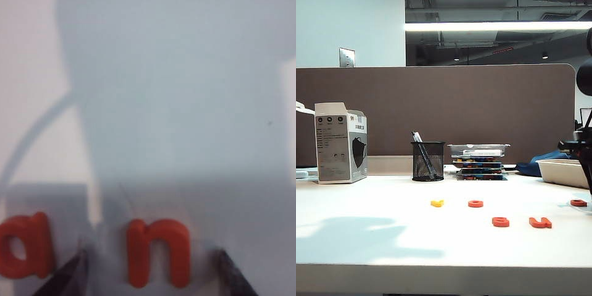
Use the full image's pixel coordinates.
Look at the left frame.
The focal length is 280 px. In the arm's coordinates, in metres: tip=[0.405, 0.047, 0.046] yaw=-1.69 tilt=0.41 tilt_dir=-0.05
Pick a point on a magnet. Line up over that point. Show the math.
Magnet: at (21, 247)
Spot straight below the gripper: (152, 256)
Error right in the picture ≈ -0.046 m
Error up in the picture ≈ 0.000 m
Picture right, in the arm's axes = (cos(yaw), sin(yaw)) = (cos(-1.69), sin(-1.69)) = (-0.119, -0.993)
Picture up, in the arm's axes = (-sin(yaw), cos(yaw)) = (0.993, -0.119)
Move = error right * picture right + error up * picture up = -0.046 * (-0.119, -0.993) + 0.000 * (0.993, -0.119) = (0.005, 0.046) m
New position = tip + move = (0.405, 0.047) + (0.005, 0.046) = (0.410, 0.093) m
Distance to move = sqrt(0.005^2 + 0.046^2) = 0.046 m
Lined up before the move (within 0.02 m)? 0.046 >= 0.02, so no
